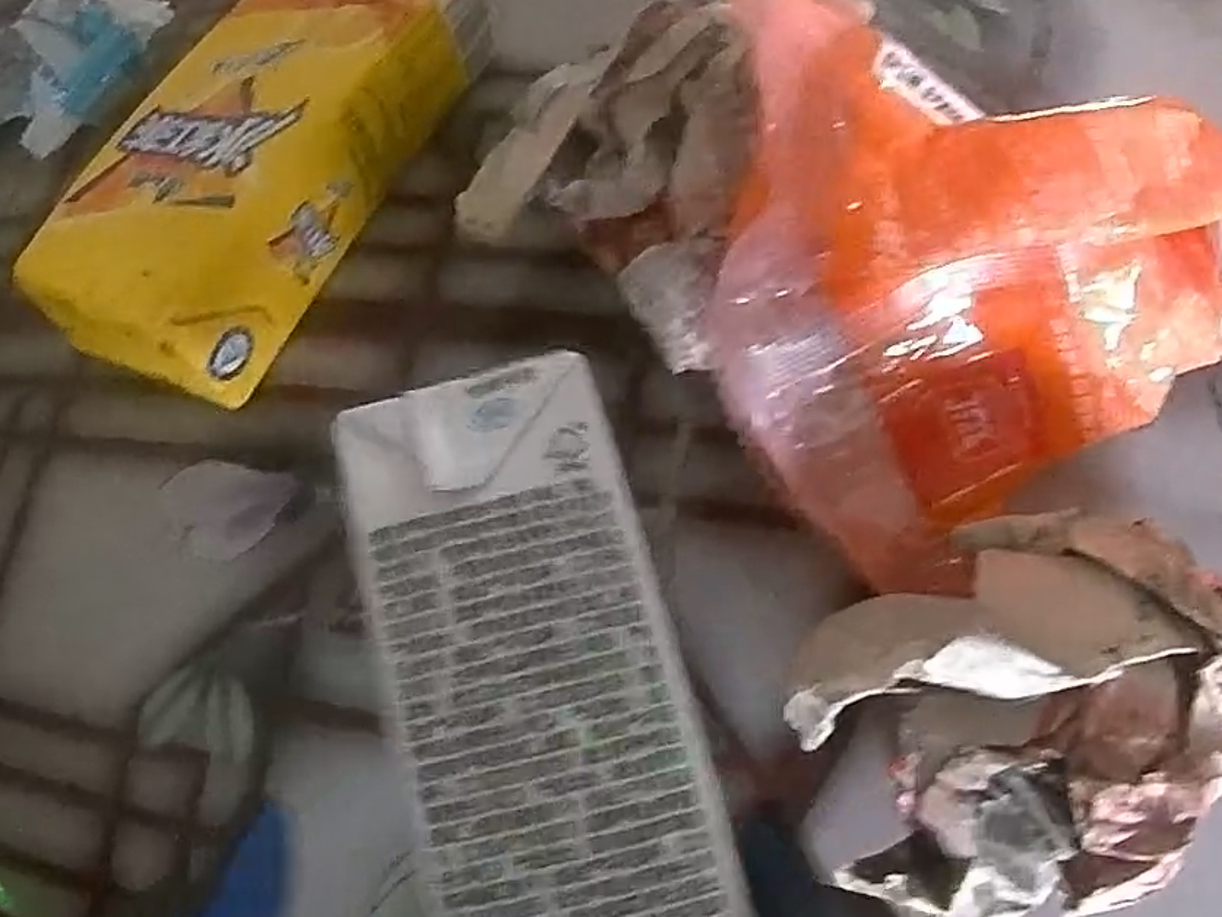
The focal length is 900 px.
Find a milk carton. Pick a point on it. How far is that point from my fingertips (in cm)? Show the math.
Where the fingertips would meet: pixel (518, 841), depth: about 12.9 cm
Milk carton: pixel (551, 761), depth: about 10.7 cm
Forward = object depth - fingertip depth = 10.7 - 12.9 = -2.2 cm
Right of the fingertips: about 0.4 cm
Down from the fingertips: about -1.6 cm
Distance = sqrt(forward^2 + right^2 + down^2) = sqrt((-2.2)^2 + 0.4^2 + (-1.6)^2) = 2.7 cm
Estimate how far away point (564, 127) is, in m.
0.147
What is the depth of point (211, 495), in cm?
18.7
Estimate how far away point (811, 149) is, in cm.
10.7
